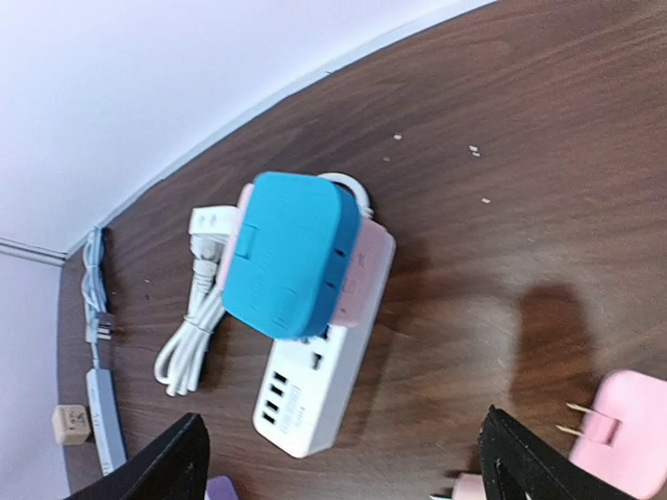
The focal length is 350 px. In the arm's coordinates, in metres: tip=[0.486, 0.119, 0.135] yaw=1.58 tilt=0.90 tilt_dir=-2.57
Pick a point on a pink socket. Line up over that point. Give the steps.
Pink socket: at (367, 260)
Where the gripper would land: (459, 392)
Error right in the image ≈ -0.031 m
Error up in the image ≈ 0.075 m
Image right, in the arm's axes = (cos(yaw), sin(yaw)) = (cos(1.58), sin(1.58)) = (-0.009, 1.000)
Image up, in the arm's axes = (-sin(yaw), cos(yaw)) = (-1.000, -0.009)
Move = error right × image right + error up × image up = -0.031 × (-0.009, 1.000) + 0.075 × (-1.000, -0.009) = (-0.075, -0.032) m
New position = tip + move = (0.486, 0.119) + (-0.075, -0.032) = (0.411, 0.087) m
Distance to move = √((-0.075)² + (-0.032)²) = 0.082 m
Lined up before moving (within 0.02 m)? 0.082 ≥ 0.02, so no
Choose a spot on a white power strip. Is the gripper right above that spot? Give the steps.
White power strip: at (313, 401)
Where the gripper would land: (459, 392)
Error right in the image ≈ -0.080 m
Error up in the image ≈ -0.002 m
Image right, in the arm's axes = (cos(yaw), sin(yaw)) = (cos(1.58), sin(1.58)) = (-0.009, 1.000)
Image up, in the arm's axes = (-sin(yaw), cos(yaw)) = (-1.000, -0.009)
Move = error right × image right + error up × image up = -0.080 × (-0.009, 1.000) + (-0.002) × (-1.000, -0.009) = (0.003, -0.080) m
New position = tip + move = (0.486, 0.119) + (0.003, -0.080) = (0.489, 0.039) m
Distance to move = √(0.003² + (-0.080)²) = 0.080 m
Lined up (within 0.02 m)? 0.080 ≥ 0.02, so no
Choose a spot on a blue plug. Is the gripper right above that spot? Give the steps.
Blue plug: at (290, 255)
Where the gripper would land: (459, 392)
Error right in the image ≈ -0.028 m
Error up in the image ≈ 0.062 m
Image right, in the arm's axes = (cos(yaw), sin(yaw)) = (cos(1.58), sin(1.58)) = (-0.009, 1.000)
Image up, in the arm's axes = (-sin(yaw), cos(yaw)) = (-1.000, -0.009)
Move = error right × image right + error up × image up = -0.028 × (-0.009, 1.000) + 0.062 × (-1.000, -0.009) = (-0.062, -0.029) m
New position = tip + move = (0.486, 0.119) + (-0.062, -0.029) = (0.424, 0.090) m
Distance to move = √((-0.062)² + (-0.029)²) = 0.068 m
Lined up (within 0.02 m)? 0.068 ≥ 0.02, so no
